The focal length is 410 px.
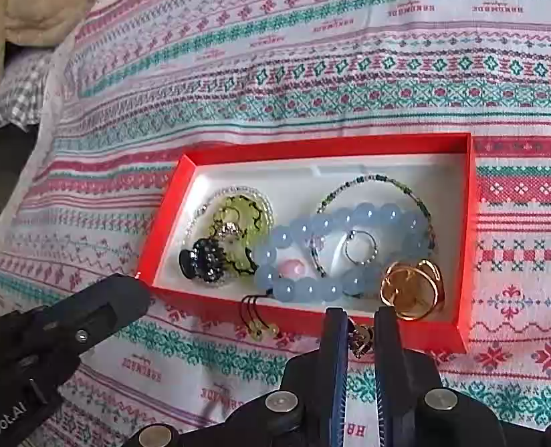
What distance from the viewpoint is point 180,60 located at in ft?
1.450

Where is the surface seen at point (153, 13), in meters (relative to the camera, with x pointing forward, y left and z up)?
(0.498, 0.181, 0.281)

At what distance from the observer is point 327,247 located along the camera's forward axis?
0.678 ft

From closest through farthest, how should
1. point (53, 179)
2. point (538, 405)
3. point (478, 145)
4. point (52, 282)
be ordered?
point (538, 405) → point (478, 145) → point (52, 282) → point (53, 179)

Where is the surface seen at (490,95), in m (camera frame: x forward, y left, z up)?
(0.222, -0.131, 0.081)

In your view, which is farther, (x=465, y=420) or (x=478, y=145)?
(x=478, y=145)

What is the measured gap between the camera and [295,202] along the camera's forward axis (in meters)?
0.230

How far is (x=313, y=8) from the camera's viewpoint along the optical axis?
0.358 m

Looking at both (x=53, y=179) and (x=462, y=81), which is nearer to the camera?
(x=462, y=81)

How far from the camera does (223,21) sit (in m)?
0.417

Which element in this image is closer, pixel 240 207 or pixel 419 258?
pixel 419 258

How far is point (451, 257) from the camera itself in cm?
16.6

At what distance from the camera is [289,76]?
311 mm

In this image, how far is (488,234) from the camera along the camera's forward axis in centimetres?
20.0

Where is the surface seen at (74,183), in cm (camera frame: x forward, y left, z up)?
(41.3, 22.3, 4.2)

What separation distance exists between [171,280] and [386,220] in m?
0.131

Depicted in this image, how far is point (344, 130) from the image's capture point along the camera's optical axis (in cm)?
27.1

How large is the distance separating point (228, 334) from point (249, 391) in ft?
0.139

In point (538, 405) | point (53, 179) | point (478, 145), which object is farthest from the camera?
point (53, 179)

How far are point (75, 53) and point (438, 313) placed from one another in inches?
28.30

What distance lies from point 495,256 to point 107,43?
60.4 centimetres

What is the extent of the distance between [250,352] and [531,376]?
0.152 meters

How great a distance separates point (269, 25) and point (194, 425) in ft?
1.179
